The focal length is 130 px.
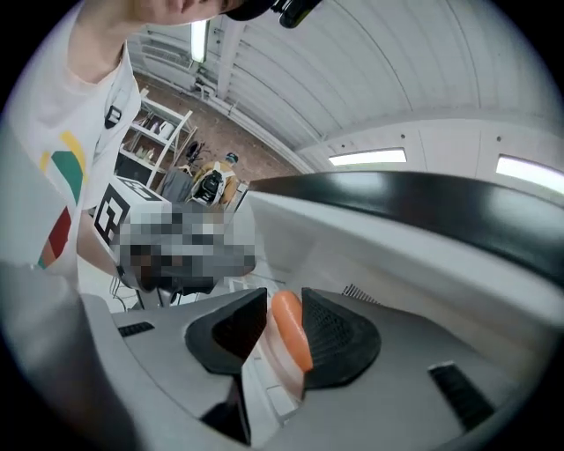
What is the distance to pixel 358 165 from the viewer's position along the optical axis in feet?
7.416

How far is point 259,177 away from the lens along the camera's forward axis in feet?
9.370

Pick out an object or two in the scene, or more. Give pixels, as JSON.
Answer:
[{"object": "orange sausage", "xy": [288, 333]}]

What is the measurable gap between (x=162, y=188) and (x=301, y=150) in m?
2.576

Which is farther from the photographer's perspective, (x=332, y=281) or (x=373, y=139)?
(x=373, y=139)

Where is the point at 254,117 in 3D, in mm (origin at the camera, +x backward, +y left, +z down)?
(-2406, 631, -2307)

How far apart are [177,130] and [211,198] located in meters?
1.220

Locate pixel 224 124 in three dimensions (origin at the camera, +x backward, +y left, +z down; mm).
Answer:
(-2217, 1206, -2026)

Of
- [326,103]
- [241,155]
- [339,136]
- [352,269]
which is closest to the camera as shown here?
[352,269]

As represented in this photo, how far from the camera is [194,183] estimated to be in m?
1.661

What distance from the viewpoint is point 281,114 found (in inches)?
80.49

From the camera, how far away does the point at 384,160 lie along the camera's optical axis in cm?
134.6

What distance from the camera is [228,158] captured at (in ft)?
6.217

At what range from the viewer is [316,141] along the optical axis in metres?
2.030

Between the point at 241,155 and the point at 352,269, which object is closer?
the point at 352,269

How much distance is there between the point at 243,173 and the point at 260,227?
278.0 centimetres

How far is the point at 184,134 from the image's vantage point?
1.927 meters

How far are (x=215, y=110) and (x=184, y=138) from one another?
0.850m
